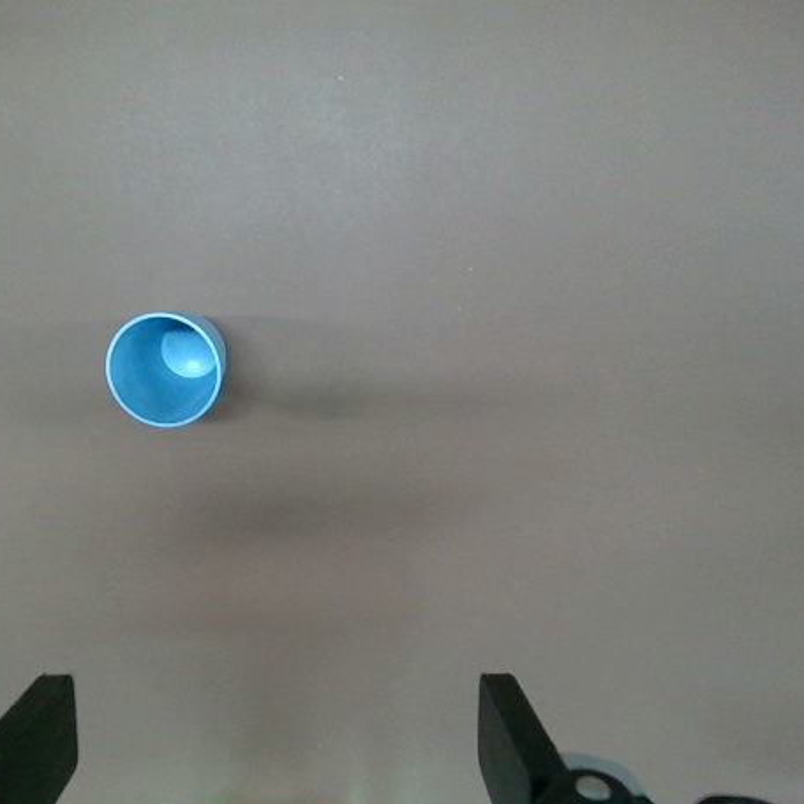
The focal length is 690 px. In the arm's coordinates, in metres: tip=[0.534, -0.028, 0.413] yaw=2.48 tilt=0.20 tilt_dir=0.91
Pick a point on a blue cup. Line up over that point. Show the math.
Blue cup: at (166, 360)
Going straight down, the gripper lands at: (309, 360)
Offset right in the image ≈ -0.118 m
Offset up in the image ≈ 0.005 m
Image right, in the arm's axes = (cos(yaw), sin(yaw)) = (cos(2.48), sin(2.48)) = (-0.789, 0.614)
Image up, in the arm's axes = (-sin(yaw), cos(yaw)) = (-0.614, -0.789)
Move = offset right × image right + offset up × image up = -0.118 × (-0.789, 0.614) + 0.005 × (-0.614, -0.789) = (0.090, -0.076) m
New position = tip + move = (0.534, -0.028) + (0.090, -0.076) = (0.624, -0.104) m
Distance to move = √(0.090² + (-0.076)²) = 0.118 m
Already lined up (within 0.02 m)? 0.118 ≥ 0.02, so no
